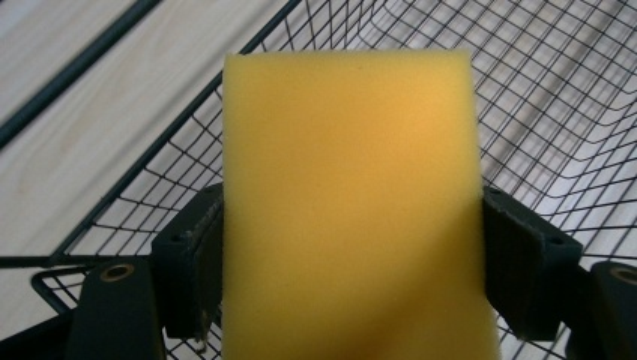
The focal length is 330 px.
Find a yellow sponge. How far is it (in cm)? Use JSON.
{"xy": [355, 258], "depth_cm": 7.8}
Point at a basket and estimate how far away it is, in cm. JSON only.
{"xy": [553, 59], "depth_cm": 19.4}
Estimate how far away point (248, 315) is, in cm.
7.7
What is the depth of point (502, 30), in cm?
19.9
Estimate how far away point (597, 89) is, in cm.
18.9
